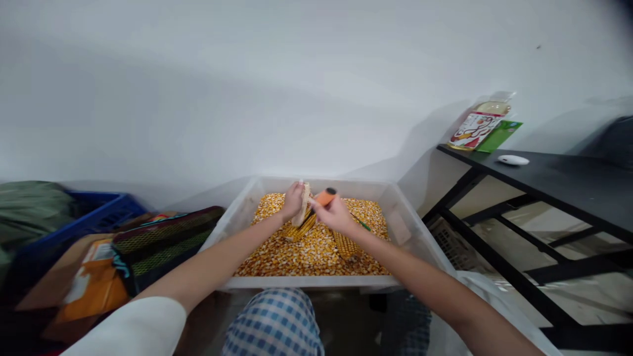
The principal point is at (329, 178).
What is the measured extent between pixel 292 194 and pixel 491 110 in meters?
0.56

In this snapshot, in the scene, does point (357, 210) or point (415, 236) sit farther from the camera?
point (357, 210)

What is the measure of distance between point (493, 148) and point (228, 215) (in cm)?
74.5

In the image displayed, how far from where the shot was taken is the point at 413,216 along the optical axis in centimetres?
43.0

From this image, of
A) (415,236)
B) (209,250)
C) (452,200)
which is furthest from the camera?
(452,200)

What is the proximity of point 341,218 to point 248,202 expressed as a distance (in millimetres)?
306

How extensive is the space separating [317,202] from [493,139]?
52.5 cm

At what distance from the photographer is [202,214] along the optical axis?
0.58m

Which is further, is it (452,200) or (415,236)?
(452,200)

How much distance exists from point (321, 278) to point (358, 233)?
124mm

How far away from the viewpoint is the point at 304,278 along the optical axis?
0.28 meters

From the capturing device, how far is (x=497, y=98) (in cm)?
36.9

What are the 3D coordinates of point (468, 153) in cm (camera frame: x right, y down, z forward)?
(39.2, -9.3, 44.2)

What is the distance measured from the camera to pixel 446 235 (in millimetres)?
838

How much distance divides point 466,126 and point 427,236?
1.293 feet

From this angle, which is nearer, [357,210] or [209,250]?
[209,250]

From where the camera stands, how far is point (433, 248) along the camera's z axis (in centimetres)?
35.4

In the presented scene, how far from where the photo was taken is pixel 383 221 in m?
0.57

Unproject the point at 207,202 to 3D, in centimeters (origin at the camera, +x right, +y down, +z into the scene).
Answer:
(-48.7, 12.8, 62.2)

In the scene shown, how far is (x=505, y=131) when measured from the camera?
0.41m

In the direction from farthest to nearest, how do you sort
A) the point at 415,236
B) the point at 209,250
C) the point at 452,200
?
the point at 452,200 > the point at 415,236 > the point at 209,250

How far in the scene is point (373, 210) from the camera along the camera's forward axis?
604 millimetres

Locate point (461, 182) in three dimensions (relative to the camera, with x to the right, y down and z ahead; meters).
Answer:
(0.379, 0.016, 0.451)
